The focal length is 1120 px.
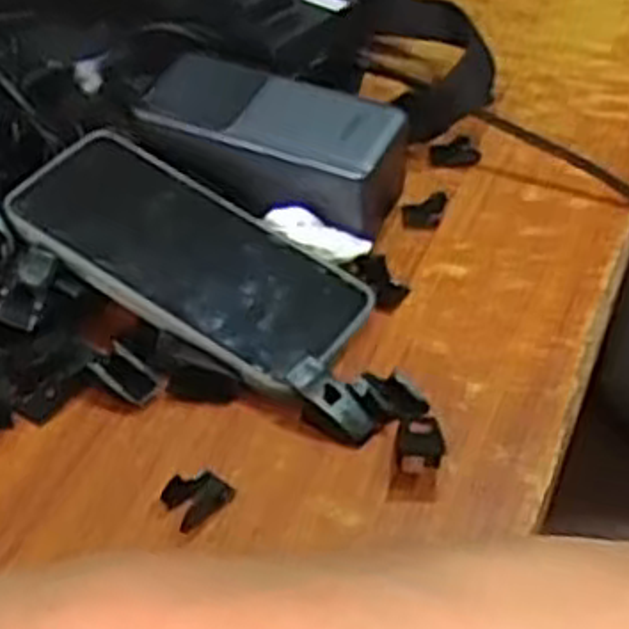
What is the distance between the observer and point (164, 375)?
478 mm

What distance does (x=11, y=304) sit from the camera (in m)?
0.47

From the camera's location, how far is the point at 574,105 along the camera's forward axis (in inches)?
26.10

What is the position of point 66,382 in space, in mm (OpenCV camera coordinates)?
(-105, 29, 466)

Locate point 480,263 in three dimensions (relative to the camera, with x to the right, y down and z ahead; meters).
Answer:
(0.079, -0.024, 0.551)

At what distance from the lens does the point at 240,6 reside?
1.986 feet

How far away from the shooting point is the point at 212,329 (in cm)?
48.0

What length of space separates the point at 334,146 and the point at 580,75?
0.22 metres

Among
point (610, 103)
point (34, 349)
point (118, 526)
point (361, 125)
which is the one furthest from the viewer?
point (610, 103)

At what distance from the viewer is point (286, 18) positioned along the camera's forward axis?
2.056 feet

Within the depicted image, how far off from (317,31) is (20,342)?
10.42 inches

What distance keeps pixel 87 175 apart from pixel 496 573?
0.29 m

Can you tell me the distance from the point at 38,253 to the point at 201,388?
3.87 inches

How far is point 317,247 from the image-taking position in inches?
20.97

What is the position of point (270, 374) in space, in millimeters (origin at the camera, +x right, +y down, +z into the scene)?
(-19, 25, 469)

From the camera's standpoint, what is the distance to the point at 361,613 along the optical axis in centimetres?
33.5

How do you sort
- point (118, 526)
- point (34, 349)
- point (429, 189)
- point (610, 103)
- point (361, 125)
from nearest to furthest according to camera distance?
point (118, 526)
point (34, 349)
point (361, 125)
point (429, 189)
point (610, 103)

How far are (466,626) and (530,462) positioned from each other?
0.435 feet

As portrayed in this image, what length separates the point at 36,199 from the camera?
51.0 centimetres

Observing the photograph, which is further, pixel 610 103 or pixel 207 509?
pixel 610 103

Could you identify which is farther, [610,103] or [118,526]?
[610,103]

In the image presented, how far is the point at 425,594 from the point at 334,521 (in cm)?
9.5

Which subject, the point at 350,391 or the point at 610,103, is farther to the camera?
the point at 610,103
